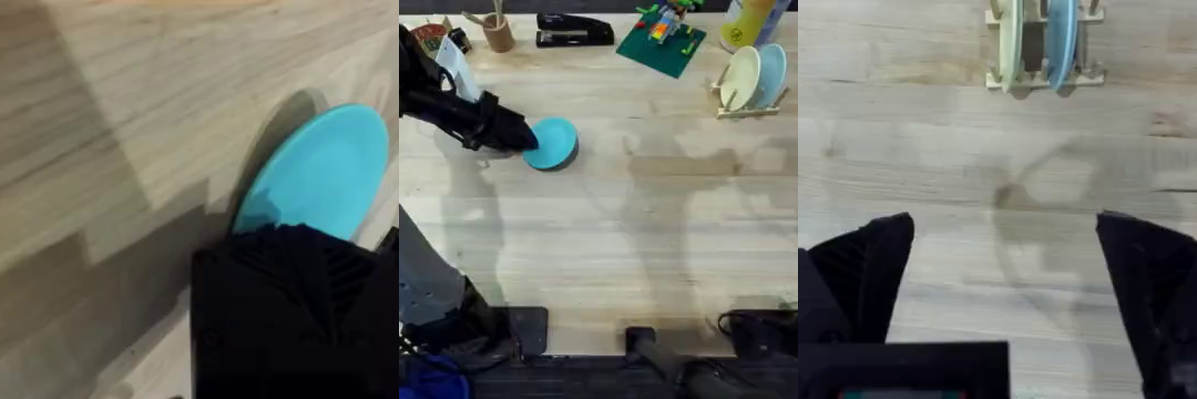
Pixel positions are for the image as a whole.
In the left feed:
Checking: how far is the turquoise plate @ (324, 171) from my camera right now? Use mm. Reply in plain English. The turquoise plate @ (324, 171) has a depth from the camera of 204 millimeters.
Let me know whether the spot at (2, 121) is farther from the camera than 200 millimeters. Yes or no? no
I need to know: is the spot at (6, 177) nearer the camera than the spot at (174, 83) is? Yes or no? yes
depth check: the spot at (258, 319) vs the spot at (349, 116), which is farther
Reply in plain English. Of the spot at (258, 319) and the spot at (349, 116), the more distant from the viewpoint is the spot at (349, 116).
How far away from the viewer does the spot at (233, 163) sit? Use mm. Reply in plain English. The spot at (233, 163) has a depth from the camera of 172 millimeters.
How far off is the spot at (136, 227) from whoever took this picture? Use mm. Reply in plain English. The spot at (136, 227) sits 133 millimeters from the camera.
